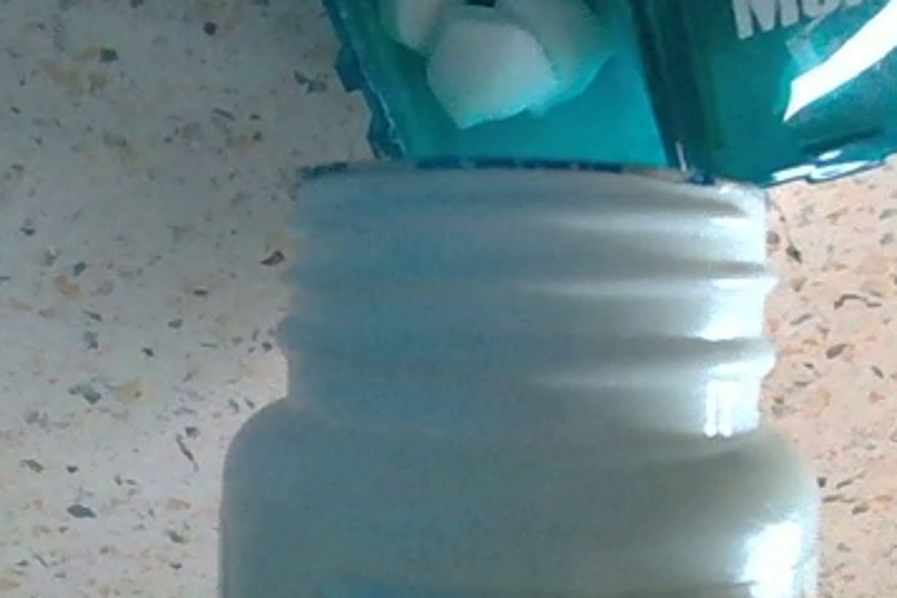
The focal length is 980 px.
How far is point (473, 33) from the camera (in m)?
0.10
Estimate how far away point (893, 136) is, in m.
0.09
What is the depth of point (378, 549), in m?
0.05
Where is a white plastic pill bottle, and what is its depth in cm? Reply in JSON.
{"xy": [518, 528], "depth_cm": 5.2}
